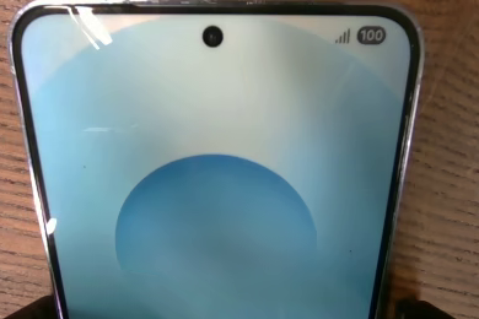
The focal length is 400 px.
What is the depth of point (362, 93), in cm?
7.1
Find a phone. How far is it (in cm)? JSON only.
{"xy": [218, 111], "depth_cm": 7.0}
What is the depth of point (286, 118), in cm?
7.1
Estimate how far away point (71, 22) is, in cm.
6.6
